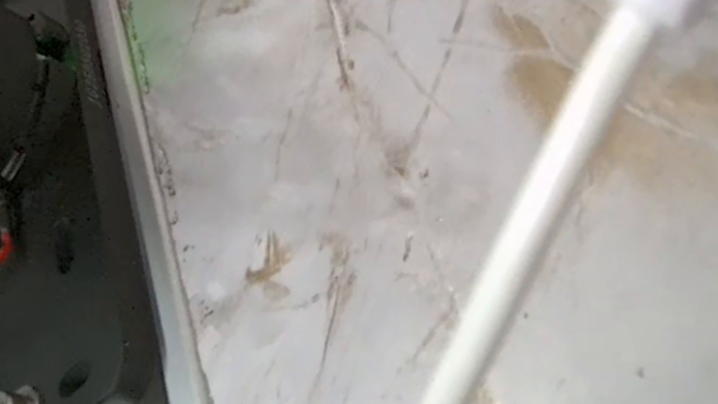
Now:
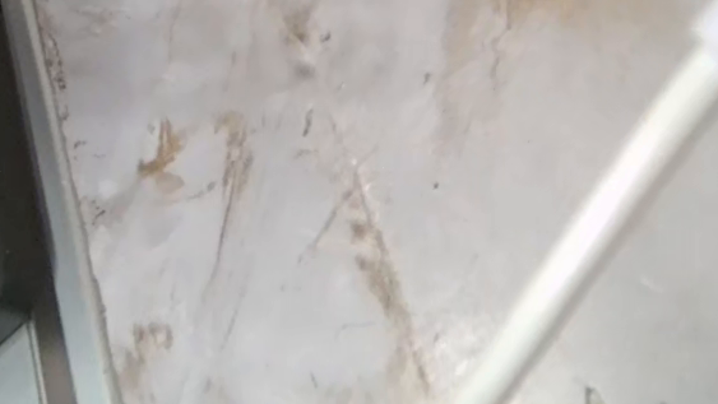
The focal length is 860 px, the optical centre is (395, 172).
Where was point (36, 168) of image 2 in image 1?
[146, 267]
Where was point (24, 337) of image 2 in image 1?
out of view
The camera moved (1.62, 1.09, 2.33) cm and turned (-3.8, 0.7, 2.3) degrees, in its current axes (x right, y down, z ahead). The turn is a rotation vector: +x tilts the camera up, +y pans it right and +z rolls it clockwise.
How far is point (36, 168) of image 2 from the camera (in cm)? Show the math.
Same point in image 1: (146, 267)
Lens distortion: small
Corrected for the turn = (146, 267) rotated by (3.8, -0.7, -2.3) degrees = (139, 220)
Shift in x = 139 - 36 = 103 px
Pixels from centre = 139 - 395 = -256 px
Depth = (focal length * move right - pixels from centre * move ahead) / shift = (860 * 1.62 - (-256) * 2.33) / 103 = (1393.2 - (-596.48)) / 103 = 1989.68 / 103 = 19.3 cm
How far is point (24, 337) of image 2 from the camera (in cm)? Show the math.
Same point in image 1: out of view, so can't triangulate
Depth: about 18.1 cm
